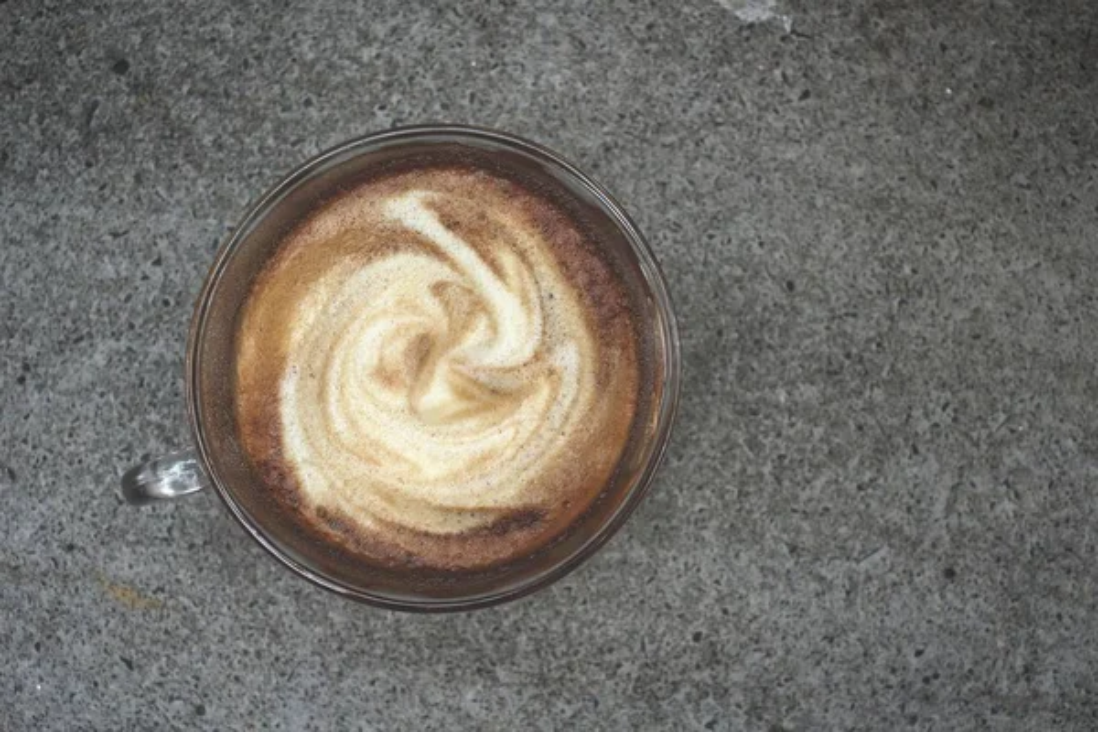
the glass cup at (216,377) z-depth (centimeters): 35
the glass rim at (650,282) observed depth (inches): 14
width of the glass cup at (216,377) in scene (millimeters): 95
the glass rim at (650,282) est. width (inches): 4
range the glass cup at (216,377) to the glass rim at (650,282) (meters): 0.09
